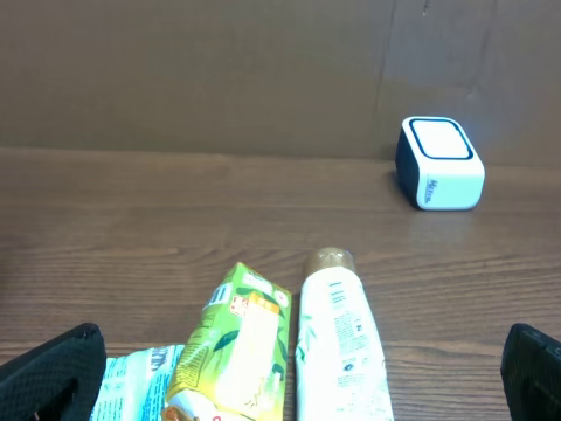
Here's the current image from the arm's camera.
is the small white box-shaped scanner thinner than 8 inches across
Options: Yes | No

Yes

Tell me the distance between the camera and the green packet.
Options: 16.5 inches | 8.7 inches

8.7 inches

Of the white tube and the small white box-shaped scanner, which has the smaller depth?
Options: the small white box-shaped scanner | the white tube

the white tube

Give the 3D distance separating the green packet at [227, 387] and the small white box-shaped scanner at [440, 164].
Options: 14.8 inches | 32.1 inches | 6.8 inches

14.8 inches

